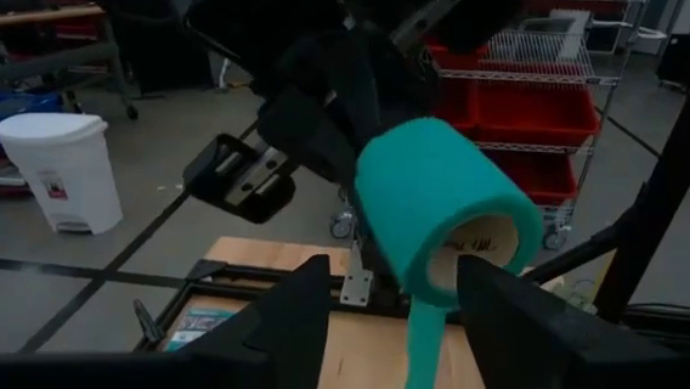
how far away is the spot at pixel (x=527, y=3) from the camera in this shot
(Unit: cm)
161.2 cm or so.

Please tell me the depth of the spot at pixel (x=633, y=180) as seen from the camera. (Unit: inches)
111.9 in, roughly.

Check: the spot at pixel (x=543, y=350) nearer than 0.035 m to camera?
no

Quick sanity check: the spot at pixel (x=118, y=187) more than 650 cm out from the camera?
no

